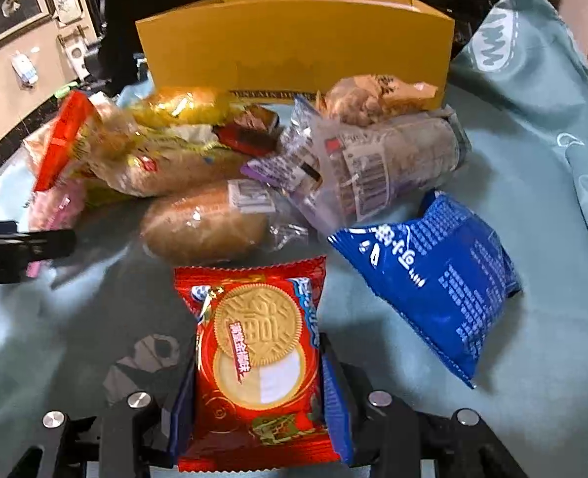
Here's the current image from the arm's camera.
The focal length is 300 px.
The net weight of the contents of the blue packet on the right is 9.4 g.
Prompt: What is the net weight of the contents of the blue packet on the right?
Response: 9.4 g

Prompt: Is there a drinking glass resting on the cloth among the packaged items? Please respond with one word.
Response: No

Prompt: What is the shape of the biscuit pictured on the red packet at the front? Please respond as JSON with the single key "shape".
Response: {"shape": "round"}

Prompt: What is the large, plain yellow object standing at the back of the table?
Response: The large yellow object is a box.

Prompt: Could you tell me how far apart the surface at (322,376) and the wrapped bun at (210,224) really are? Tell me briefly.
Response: I'd say 89 mm.

